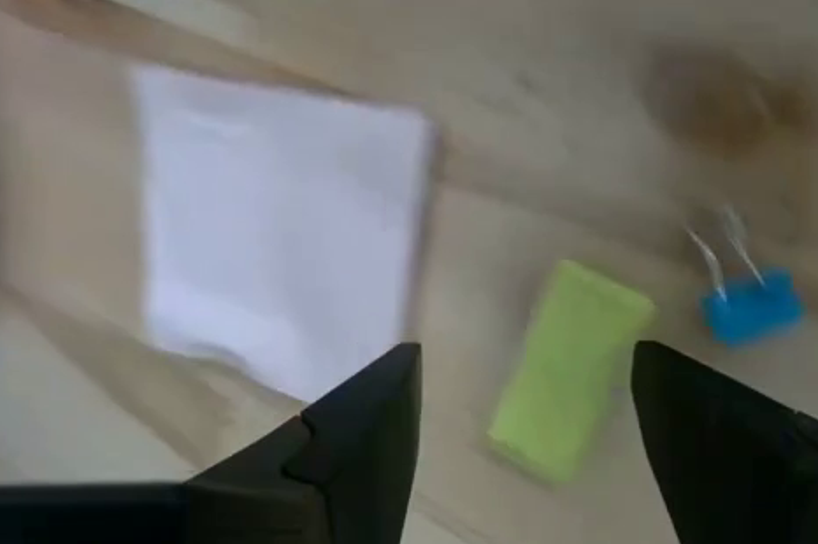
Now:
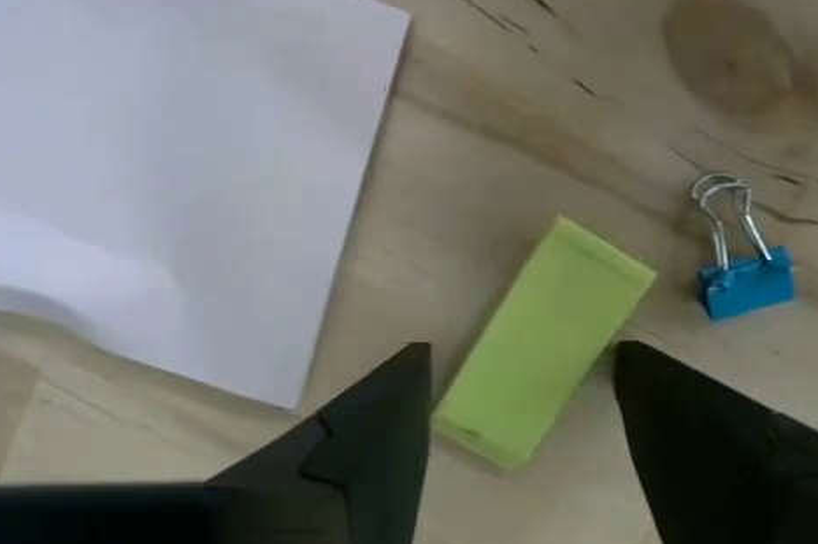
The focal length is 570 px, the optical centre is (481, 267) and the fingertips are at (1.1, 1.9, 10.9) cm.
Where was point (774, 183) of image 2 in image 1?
[768, 209]
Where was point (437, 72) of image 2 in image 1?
[467, 157]
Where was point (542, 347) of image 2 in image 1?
[565, 372]
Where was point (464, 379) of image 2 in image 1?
[505, 404]
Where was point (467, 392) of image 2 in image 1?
[509, 414]
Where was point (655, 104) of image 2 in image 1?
[642, 153]
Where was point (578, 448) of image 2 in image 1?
[616, 461]
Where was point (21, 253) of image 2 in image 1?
[214, 319]
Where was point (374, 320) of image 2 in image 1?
[440, 356]
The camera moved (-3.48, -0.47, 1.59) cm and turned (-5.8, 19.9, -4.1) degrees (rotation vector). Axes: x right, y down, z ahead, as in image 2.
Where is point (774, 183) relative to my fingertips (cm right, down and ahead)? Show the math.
In image 1: (768, 209)
Lens distortion: small
Without the rotation = (768, 209) rotated by (5.8, -19.9, 4.1) degrees = (556, 171)
Parallax in x = 556 - 774 = -218 px
Pixels from centre = 556 - 481 = 75 px
Depth = (focal length · move right - pixels from centre · move ahead) / parallax = (570 · (-3.48) - 75 · 1.59) / (-218) = (-1983.6 - 119.25) / (-218) = -2102.85 / (-218) = 9.6 cm
Right of the camera = (x - centre x) · depth / focal length = (774 - 481) · 9.6 / 570 = 4.9 cm
Down from the camera = (y - centre y) · depth / focal length = (183 - 267) · 9.6 / 570 = -1.4 cm
Offset = (right, down, depth) - fingertips = (4.9, -1.4, 9.6) - (1.1, 1.9, 10.9) = (3.8, -3.3, -1.3) cm
Would the fingertips close on that exact spot? no
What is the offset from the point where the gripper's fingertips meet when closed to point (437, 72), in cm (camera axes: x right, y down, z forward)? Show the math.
In image 1: (467, 157)
Lens distortion: small
Without the rotation = (467, 157) rotated by (5.8, -19.9, 4.1) degrees = (267, 77)
Parallax in x = 267 - 437 = -170 px
Pixels from centre = 267 - 481 = -214 px
Depth = (focal length · move right - pixels from centre · move ahead) / parallax = (570 · (-3.48) - (-214) · 1.59) / (-170) = (-1983.6 - (-340.26)) / (-170) = -1643.34 / (-170) = 9.7 cm
Right of the camera = (x - centre x) · depth / focal length = (437 - 481) · 9.7 / 570 = -0.7 cm
Down from the camera = (y - centre y) · depth / focal length = (72 - 267) · 9.7 / 570 = -3.3 cm
Offset = (right, down, depth) - fingertips = (-0.7, -3.3, 9.7) - (1.1, 1.9, 10.9) = (-1.8, -5.2, -1.2) cm
Would the fingertips close on that exact spot? no
